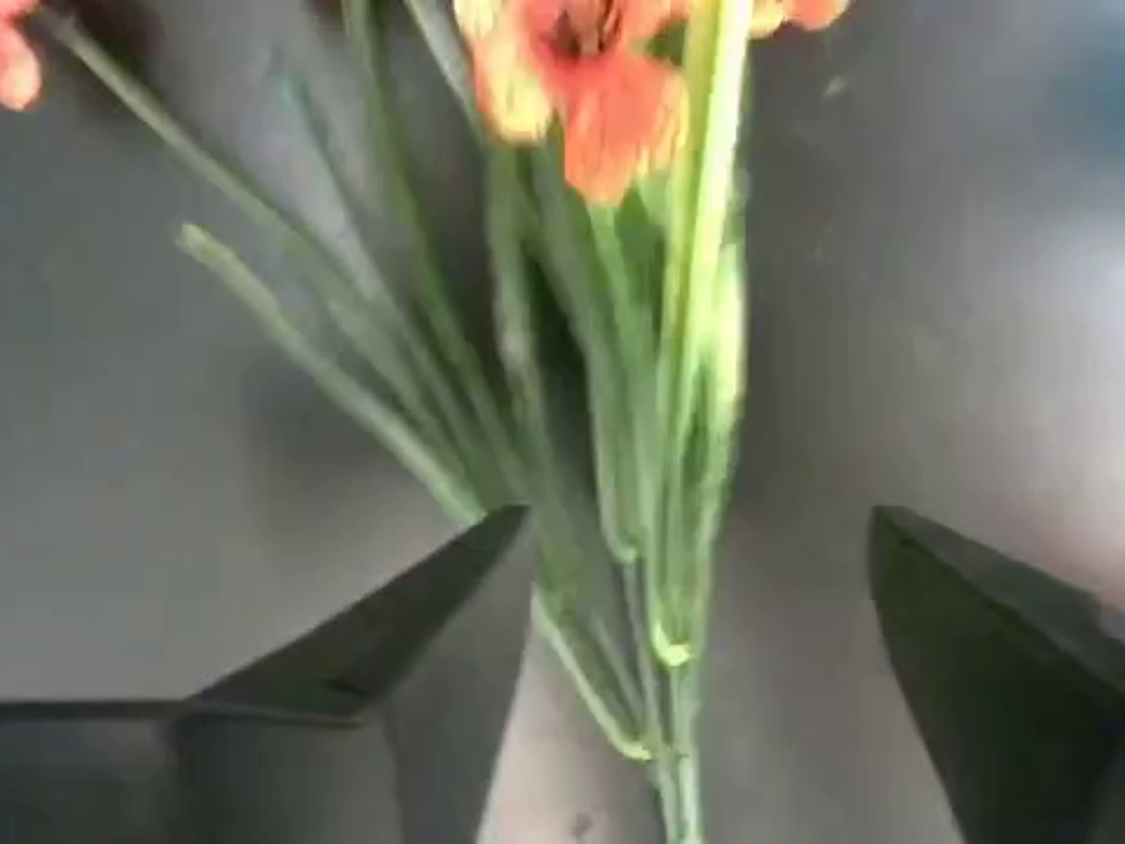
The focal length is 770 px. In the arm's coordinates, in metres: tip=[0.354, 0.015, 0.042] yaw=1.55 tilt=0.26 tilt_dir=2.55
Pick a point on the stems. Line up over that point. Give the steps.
Stems: pixel (652, 423)
Where the gripper would land: (679, 491)
Error right in the image ≈ -0.005 m
Error up in the image ≈ 0.014 m
Image right, in the arm's axes = (cos(yaw), sin(yaw)) = (cos(1.55), sin(1.55)) = (0.021, 1.000)
Image up, in the arm's axes = (-sin(yaw), cos(yaw)) = (-1.000, 0.021)
Move = error right × image right + error up × image up = -0.005 × (0.021, 1.000) + 0.014 × (-1.000, 0.021) = (-0.014, -0.005) m
New position = tip + move = (0.354, 0.015) + (-0.014, -0.005) = (0.340, 0.010) m
Length of the move = √((-0.014)² + (-0.005)²) = 0.015 m
Lined up before moving (within 0.02 m)? 0.015 < 0.02, so yes
